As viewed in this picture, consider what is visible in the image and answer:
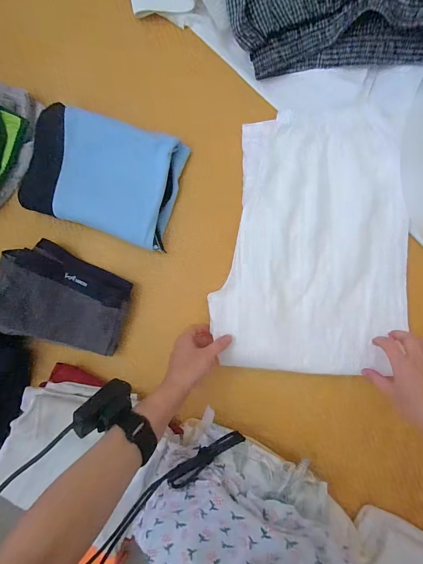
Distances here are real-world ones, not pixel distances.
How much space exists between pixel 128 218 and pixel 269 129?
266mm

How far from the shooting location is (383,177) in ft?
1.545

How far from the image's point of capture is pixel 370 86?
1.600ft

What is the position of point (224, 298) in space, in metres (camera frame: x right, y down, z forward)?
(0.021, 0.026, 0.500)

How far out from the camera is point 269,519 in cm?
42.6

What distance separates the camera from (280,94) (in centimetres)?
51.7

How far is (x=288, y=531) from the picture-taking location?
41.7 centimetres

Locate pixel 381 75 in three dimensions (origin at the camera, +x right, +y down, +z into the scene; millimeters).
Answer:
(259, -316, 484)

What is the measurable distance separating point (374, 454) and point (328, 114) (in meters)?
0.539

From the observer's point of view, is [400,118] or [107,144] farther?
[107,144]

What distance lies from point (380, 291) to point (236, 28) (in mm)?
464

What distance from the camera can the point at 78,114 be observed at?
20.19 inches

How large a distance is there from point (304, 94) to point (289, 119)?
0.058 metres

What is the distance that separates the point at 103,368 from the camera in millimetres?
552

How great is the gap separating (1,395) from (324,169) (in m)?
0.797

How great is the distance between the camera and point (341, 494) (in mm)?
505

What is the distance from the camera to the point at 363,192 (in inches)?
18.94

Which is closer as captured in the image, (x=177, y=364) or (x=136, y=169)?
(x=177, y=364)

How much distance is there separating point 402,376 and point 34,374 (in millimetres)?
593

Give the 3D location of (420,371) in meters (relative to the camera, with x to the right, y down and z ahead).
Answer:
(0.257, 0.110, 0.390)
